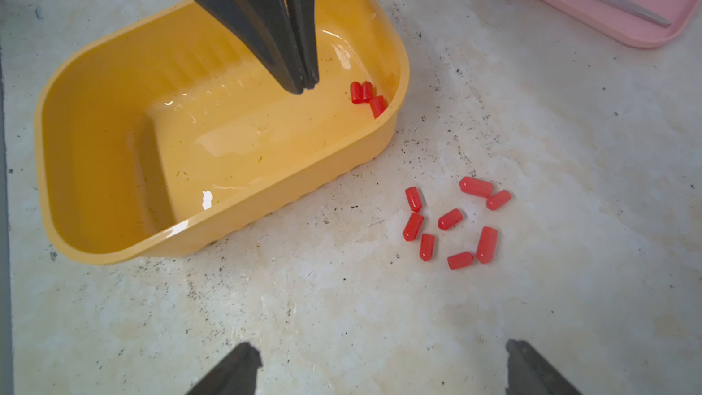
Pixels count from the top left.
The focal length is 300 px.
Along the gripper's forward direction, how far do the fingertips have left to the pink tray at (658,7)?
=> Roughly 24.5 cm.
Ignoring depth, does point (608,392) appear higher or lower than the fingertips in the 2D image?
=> Lower.
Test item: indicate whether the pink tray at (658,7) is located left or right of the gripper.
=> Right.
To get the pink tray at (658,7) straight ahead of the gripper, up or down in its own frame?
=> Up.
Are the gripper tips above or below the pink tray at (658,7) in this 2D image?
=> Below.
